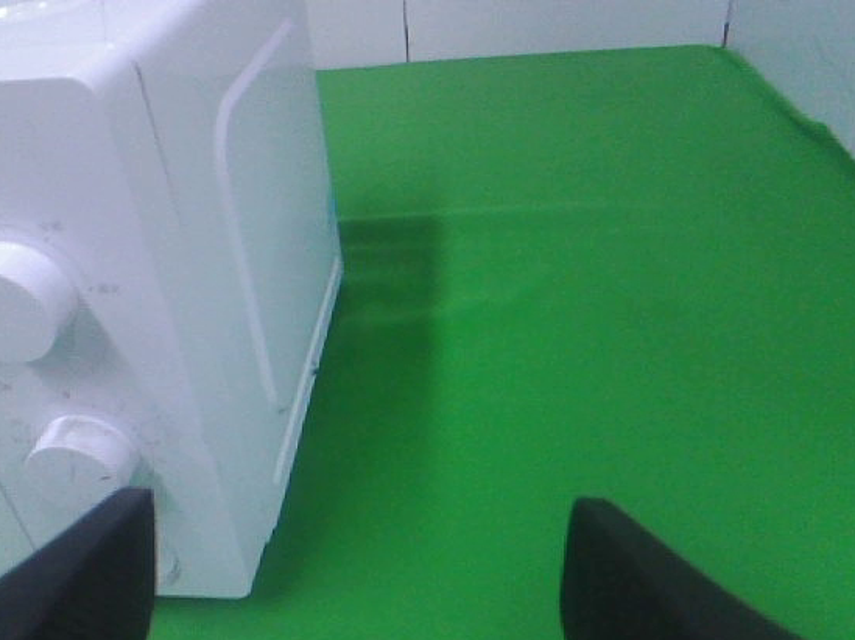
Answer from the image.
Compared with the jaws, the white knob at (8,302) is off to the left.
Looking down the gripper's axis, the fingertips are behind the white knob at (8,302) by 5.3 inches.
